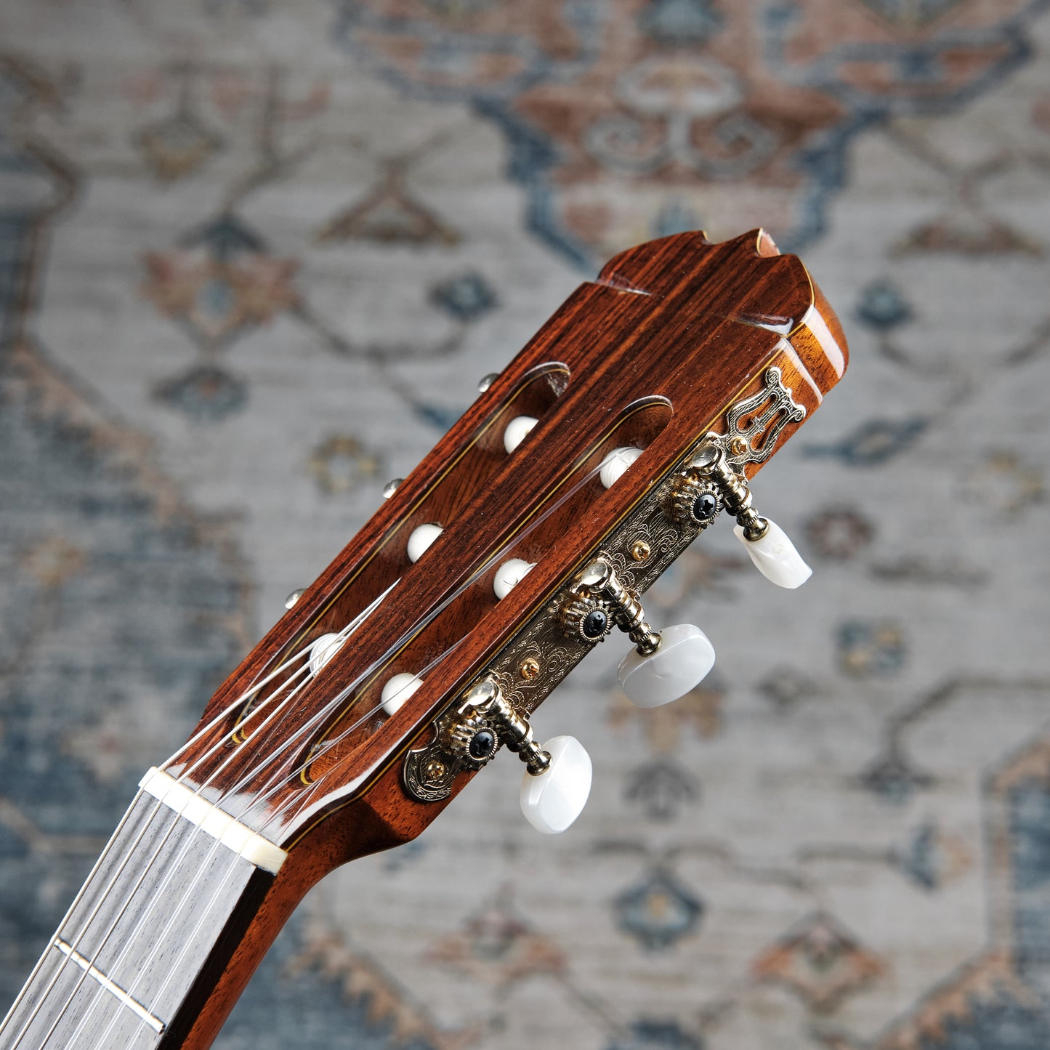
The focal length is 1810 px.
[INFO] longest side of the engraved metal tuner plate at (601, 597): 12 centimetres
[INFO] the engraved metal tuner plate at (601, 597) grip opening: 2 centimetres
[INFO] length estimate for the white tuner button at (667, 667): 2 centimetres
